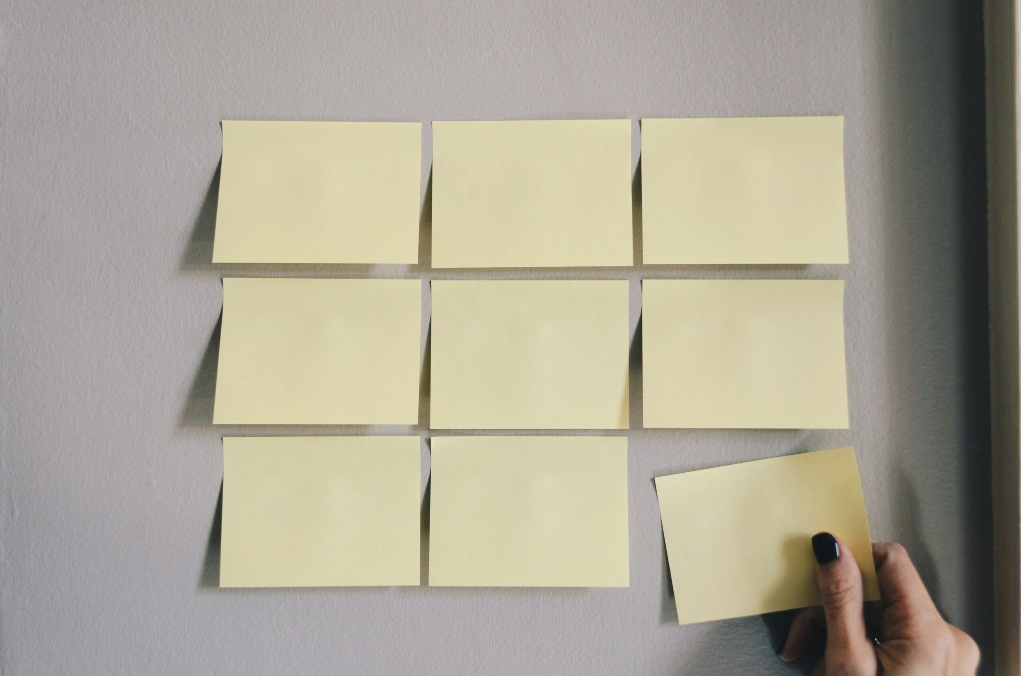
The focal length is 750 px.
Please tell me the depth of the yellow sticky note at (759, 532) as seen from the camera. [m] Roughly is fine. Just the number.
0.38

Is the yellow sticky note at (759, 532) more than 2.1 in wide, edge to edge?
Yes.

